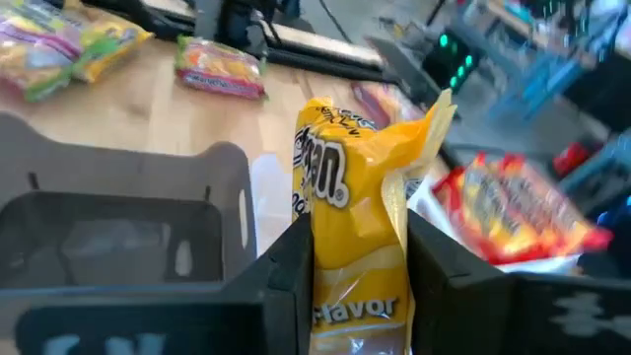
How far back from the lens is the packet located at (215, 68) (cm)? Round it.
Estimated at 46 cm.
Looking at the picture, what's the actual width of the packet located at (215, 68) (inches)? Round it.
I'd say 5 in.
